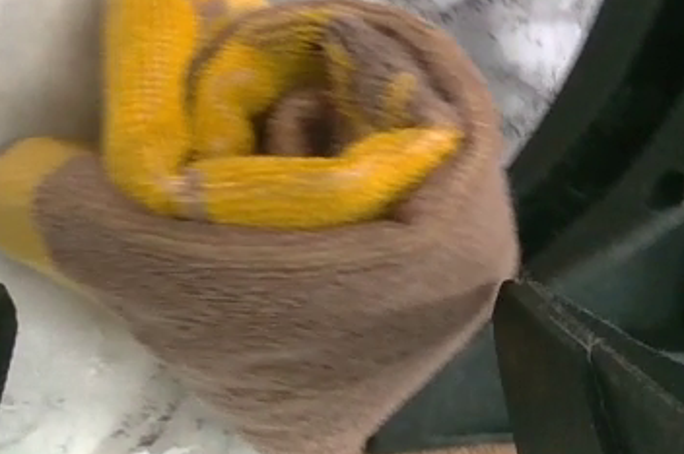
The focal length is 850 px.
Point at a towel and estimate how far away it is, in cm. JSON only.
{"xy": [282, 218], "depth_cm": 12.1}
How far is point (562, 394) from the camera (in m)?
0.12
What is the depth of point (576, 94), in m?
0.19
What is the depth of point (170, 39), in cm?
14.2
